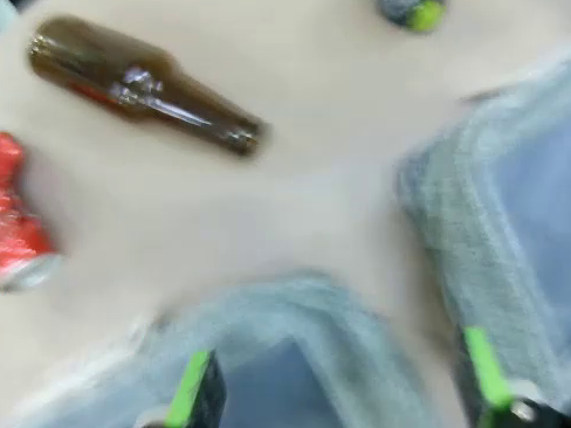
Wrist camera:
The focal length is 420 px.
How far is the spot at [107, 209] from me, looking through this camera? 27.9 cm
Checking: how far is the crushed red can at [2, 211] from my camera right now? 25.6 cm
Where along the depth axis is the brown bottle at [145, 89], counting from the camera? 24.7 cm
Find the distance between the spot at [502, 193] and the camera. 27.0 cm
